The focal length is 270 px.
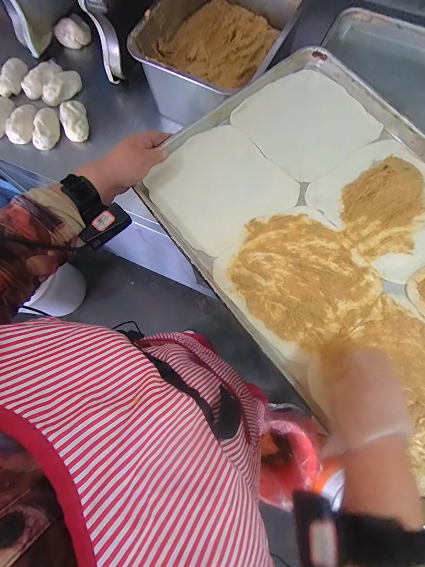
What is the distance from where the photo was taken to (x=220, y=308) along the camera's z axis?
4.207ft

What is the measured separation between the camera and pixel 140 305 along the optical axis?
1.406 meters

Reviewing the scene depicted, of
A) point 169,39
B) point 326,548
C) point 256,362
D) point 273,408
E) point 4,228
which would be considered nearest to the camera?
point 326,548

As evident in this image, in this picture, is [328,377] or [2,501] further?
[328,377]

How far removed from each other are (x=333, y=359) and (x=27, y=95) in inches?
34.26

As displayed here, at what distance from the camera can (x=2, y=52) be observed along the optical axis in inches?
31.45

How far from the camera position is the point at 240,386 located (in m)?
0.444

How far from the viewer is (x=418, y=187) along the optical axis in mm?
396

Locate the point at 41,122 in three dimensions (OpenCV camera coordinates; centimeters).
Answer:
(-37.2, -35.1, 59.4)

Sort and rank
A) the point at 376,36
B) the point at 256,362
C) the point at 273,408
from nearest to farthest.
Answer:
1. the point at 376,36
2. the point at 273,408
3. the point at 256,362

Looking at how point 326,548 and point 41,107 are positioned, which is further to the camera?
point 41,107

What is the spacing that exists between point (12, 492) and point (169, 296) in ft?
4.137

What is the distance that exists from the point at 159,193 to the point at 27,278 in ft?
0.736

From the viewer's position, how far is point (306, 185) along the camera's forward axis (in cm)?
43.1

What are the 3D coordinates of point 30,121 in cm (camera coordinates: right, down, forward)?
(-39.9, -35.5, 59.6)

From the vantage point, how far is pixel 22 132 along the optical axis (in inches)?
23.51

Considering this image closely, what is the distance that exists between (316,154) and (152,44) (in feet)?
1.393

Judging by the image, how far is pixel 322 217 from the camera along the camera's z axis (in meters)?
0.414

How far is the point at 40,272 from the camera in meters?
0.351

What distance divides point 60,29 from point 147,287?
954 millimetres

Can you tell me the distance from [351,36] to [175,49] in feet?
1.208

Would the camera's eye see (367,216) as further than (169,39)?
No

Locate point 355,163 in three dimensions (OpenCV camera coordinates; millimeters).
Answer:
(228, -190, 432)
